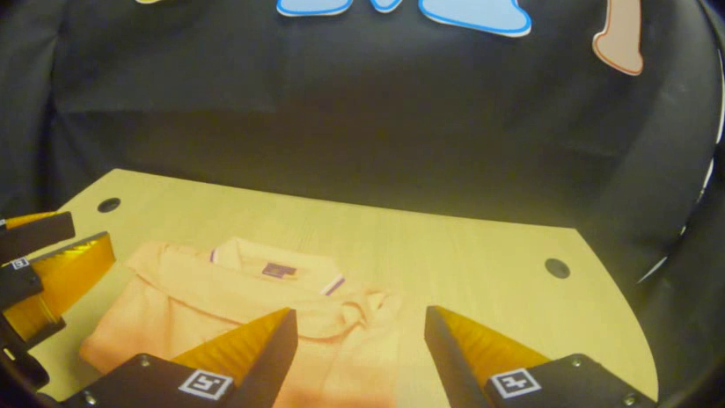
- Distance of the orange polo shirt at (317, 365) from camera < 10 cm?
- no
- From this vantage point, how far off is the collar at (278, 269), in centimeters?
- 33.9 cm
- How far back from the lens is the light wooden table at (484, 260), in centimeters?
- 39.7 cm
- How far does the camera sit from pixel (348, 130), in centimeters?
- 40.8 cm
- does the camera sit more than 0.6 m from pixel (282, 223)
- no
